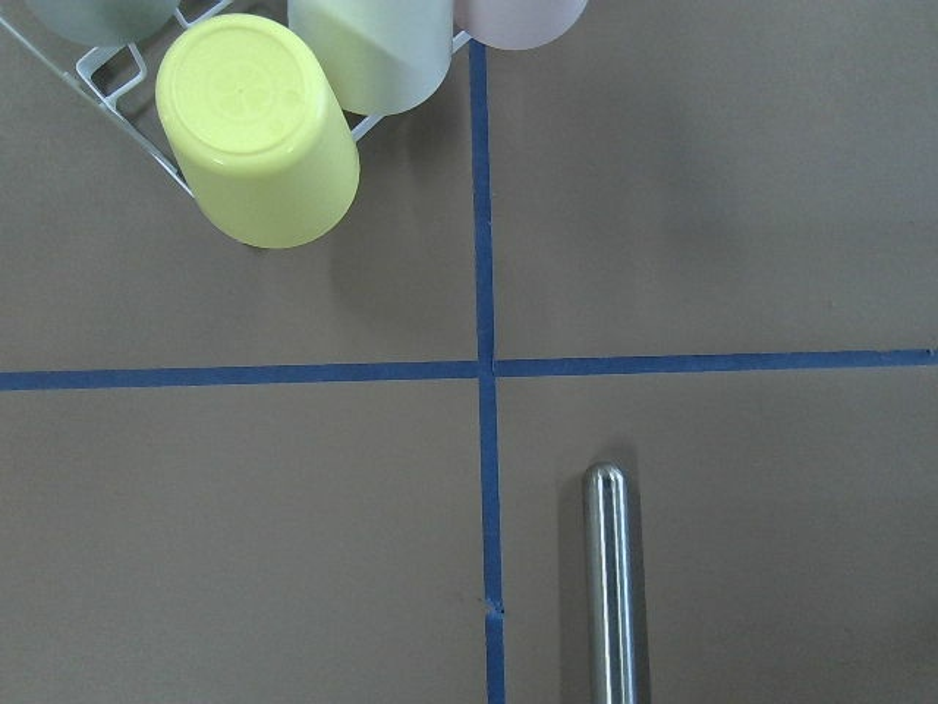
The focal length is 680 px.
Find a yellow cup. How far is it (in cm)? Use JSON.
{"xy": [252, 118], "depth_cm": 23.0}
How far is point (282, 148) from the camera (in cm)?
23.2
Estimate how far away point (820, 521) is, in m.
0.397
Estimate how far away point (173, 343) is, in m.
0.380
